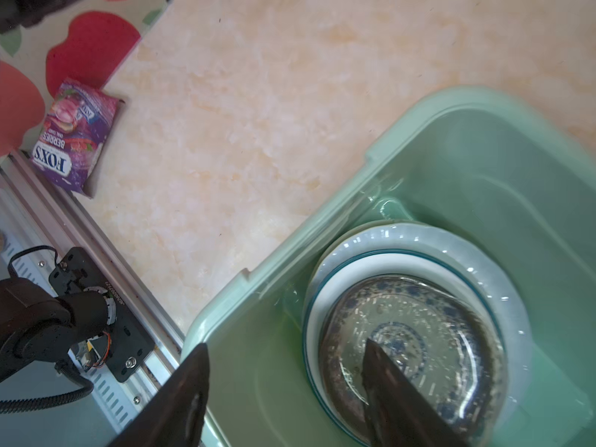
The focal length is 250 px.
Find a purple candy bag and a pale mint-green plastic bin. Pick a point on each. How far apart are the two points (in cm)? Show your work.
Purple candy bag: pixel (76, 136), depth ~ 37.6 cm
Pale mint-green plastic bin: pixel (272, 263), depth ~ 14.8 cm
Difference across the image ~ 33.4 cm
Depth difference = 37.6 - 14.8 = 22.8 cm
Straight-line distance = sqrt(difference across the image**2 + depth difference**2) = sqrt(33.4**2 + 22.8**2) = 40.4 cm
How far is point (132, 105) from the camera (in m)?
0.40
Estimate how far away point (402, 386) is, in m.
0.07
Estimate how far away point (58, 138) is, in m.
0.38
